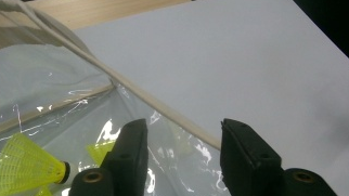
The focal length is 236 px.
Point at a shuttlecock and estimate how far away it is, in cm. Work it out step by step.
Position in the image: (23, 166)
Edges: (17, 134), (32, 188)
Size in pixels = √((32 - 17)² + (188 - 134)²) = 56 px
Physical size ≈ 5.8 cm
Distance from the camera = focal length · physical size / size in pixels = 236 · 5.8 / 56 = 24.4 cm
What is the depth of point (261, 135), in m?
0.404
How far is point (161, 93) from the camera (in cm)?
38.5
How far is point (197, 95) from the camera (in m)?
0.401
